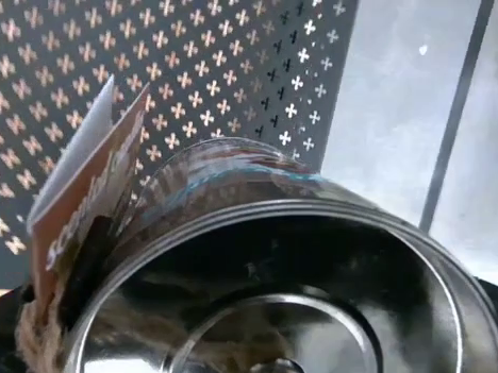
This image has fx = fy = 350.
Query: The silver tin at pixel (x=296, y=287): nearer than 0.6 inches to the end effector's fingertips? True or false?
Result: False
